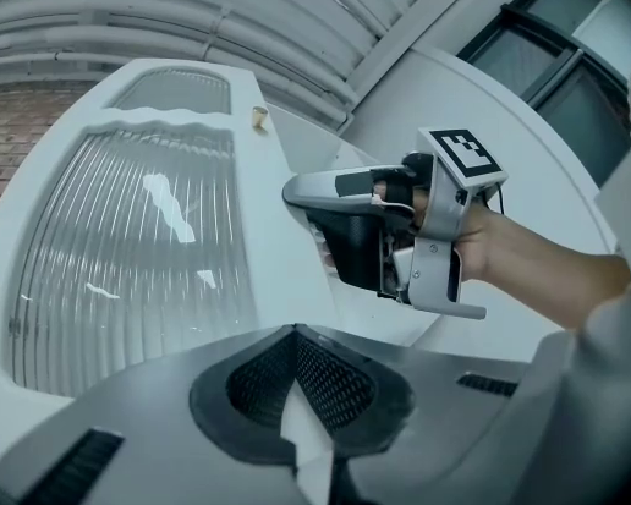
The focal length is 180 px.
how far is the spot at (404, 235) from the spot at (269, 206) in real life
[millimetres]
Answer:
120mm
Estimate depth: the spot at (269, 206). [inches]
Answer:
5.9in
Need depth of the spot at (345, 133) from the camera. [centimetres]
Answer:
134.1cm
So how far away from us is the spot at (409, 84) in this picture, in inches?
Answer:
36.1in
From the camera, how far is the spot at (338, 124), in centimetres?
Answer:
114.2cm
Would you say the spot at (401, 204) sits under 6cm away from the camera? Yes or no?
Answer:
No
